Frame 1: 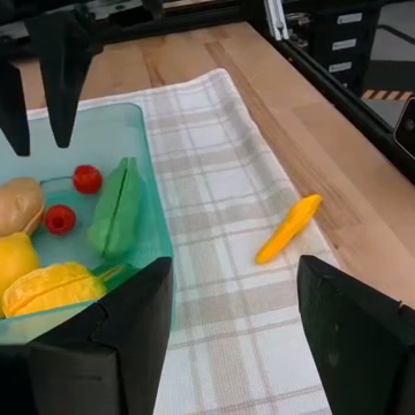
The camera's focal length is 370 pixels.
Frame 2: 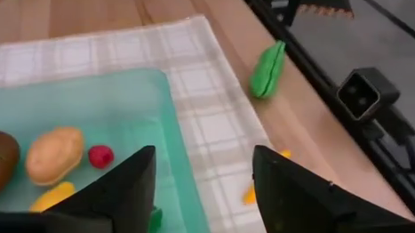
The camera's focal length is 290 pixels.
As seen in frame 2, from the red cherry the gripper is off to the right.
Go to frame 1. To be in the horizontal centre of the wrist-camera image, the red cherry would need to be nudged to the right.
